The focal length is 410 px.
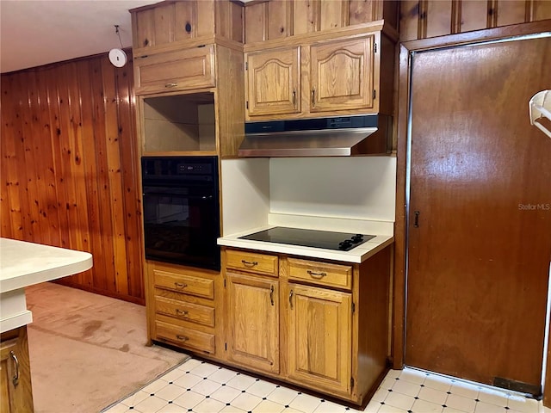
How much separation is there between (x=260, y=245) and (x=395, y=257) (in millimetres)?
912

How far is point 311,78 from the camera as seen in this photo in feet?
8.25

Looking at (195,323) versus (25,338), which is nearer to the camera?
(25,338)

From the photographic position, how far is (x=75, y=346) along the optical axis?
3.14 meters

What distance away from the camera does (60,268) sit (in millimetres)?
1549

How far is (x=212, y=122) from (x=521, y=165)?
2.16 m

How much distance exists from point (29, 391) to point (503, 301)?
2.48m

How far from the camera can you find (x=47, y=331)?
3.41m

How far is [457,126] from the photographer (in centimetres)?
249

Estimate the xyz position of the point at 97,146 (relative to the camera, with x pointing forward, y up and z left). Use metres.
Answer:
(4.05, 0.59, 1.75)

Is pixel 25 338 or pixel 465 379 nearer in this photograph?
pixel 25 338

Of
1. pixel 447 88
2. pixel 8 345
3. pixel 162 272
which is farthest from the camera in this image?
pixel 162 272

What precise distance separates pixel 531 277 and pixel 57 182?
14.5ft

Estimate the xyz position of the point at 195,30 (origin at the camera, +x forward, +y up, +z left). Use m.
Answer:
(2.60, 1.11, 0.51)

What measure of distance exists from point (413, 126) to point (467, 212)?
630 mm

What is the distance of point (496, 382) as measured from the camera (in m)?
2.54

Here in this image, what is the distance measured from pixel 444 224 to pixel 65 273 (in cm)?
213

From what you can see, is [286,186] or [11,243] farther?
[286,186]

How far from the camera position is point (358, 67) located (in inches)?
93.0

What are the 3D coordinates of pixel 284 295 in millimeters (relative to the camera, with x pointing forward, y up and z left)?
(2492, -539, -55)

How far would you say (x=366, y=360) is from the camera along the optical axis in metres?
2.42

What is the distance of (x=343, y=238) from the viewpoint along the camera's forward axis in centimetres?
266

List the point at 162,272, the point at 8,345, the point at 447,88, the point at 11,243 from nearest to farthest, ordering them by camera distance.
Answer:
the point at 8,345
the point at 11,243
the point at 447,88
the point at 162,272
